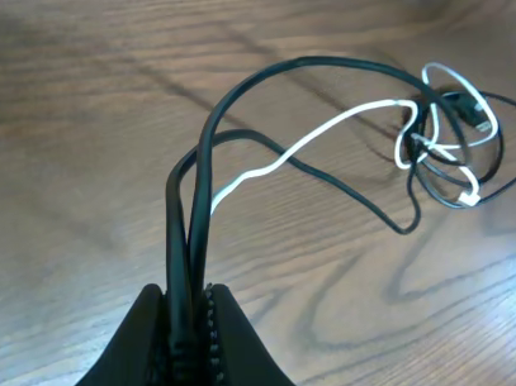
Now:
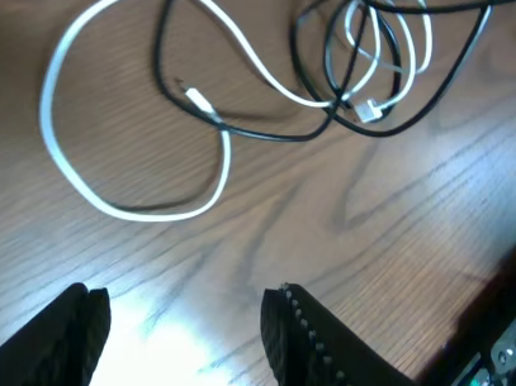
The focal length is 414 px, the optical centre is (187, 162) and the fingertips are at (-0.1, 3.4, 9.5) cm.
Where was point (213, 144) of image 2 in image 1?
[292, 211]
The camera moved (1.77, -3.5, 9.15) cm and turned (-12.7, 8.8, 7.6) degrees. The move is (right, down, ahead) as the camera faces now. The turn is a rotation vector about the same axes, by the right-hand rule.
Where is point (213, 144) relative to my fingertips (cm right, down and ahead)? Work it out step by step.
In image 1: (292, 211)
Lens distortion: small
Corrected for the turn = (292, 211) rotated by (12.7, -8.8, -7.6) degrees = (226, 109)
Shift in y = 109 - 144 = -35 px
Pixels from centre = 109 - 162 = -53 px
Depth = (focal length · move down - pixels from centre · move ahead) / shift = (414 · (-3.5) - (-53) · 9.15) / (-35) = (-1449 - (-484.95)) / (-35) = -964.05 / (-35) = 27.5 cm
Right of the camera = (x - centre x) · depth / focal length = (213 - 187) · 27.5 / 414 = 1.7 cm
Down from the camera = (y - centre y) · depth / focal length = (144 - 162) · 27.5 / 414 = -1.2 cm
Offset = (right, down, depth) - fingertips = (1.7, -1.2, 27.5) - (-0.1, 3.4, 9.5) = (1.8, -4.6, 18.0) cm
Is that point where the fingertips would close? no
